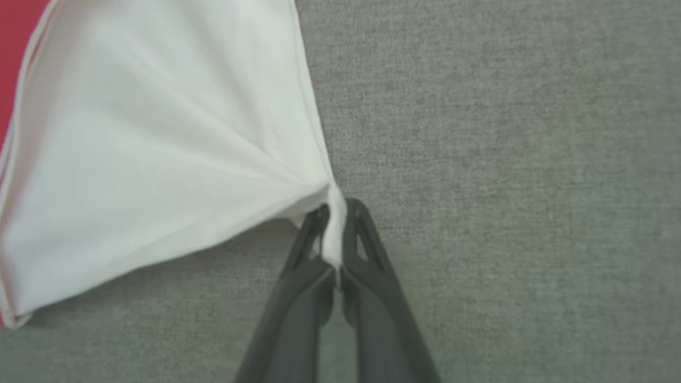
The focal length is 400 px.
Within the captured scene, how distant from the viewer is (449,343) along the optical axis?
11.9 cm

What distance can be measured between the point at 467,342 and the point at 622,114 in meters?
0.082

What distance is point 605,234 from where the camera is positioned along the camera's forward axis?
116mm

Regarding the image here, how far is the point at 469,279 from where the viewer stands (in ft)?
0.394

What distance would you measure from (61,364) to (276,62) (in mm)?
131

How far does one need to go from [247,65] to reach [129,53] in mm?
45

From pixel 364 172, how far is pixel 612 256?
7.5 centimetres

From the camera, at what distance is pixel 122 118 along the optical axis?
13.0 centimetres

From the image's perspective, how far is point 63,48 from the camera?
13.3cm

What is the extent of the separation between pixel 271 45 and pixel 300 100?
0.080 ft

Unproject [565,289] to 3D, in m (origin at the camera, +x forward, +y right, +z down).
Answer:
(0.116, 0.064, 0.028)

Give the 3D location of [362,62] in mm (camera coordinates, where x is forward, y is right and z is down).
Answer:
(130, 7, -43)

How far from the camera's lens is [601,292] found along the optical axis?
0.377 ft

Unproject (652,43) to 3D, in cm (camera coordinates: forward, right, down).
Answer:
(11.8, 9.4, -4.5)

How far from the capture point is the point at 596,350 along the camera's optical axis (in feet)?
0.373

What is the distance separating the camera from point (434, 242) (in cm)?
12.2

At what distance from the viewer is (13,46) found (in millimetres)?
138
